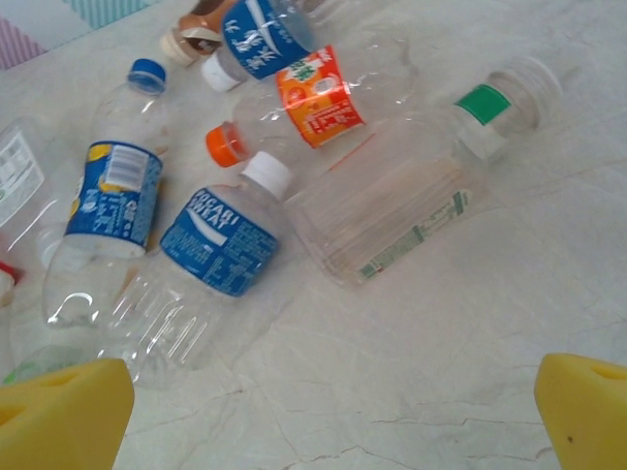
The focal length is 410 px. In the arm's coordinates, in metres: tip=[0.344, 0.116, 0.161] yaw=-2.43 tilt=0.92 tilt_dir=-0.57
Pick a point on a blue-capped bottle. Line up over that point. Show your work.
Blue-capped bottle: pixel (114, 207)
Spot straight below the gripper: (428, 388)
Error right in the image ≈ -0.204 m
Error up in the image ≈ 0.125 m
Image right, in the arm's axes = (cos(yaw), sin(yaw)) = (cos(-2.43), sin(-2.43)) = (-0.757, -0.653)
Image up, in the arm's axes = (-sin(yaw), cos(yaw)) = (0.653, -0.757)
Move = error right × image right + error up × image up = -0.204 × (-0.757, -0.653) + 0.125 × (0.653, -0.757) = (0.236, 0.039) m
Goal = tip + move = (0.344, 0.116) + (0.236, 0.039) = (0.580, 0.155) m
Length of the move = √(0.236² + 0.039²) = 0.239 m
Lined up before moving (within 0.02 m)? 0.239 ≥ 0.02, so no
